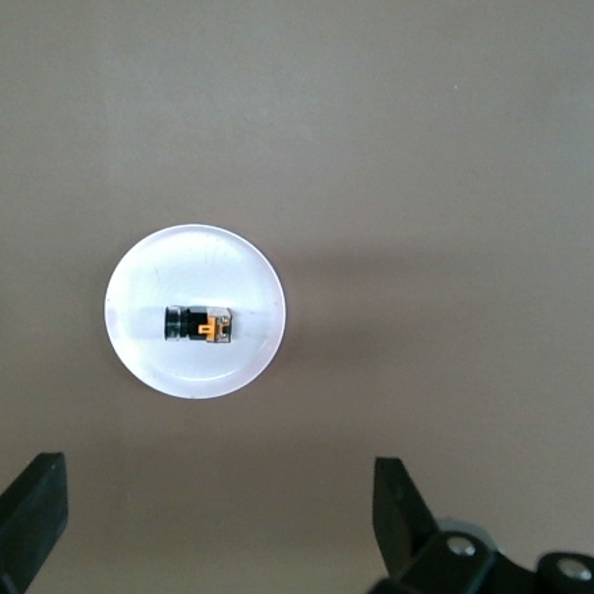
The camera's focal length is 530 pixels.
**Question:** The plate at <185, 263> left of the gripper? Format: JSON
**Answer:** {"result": true}

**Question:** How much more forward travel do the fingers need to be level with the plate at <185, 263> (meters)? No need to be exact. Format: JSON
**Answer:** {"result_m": 0.39}

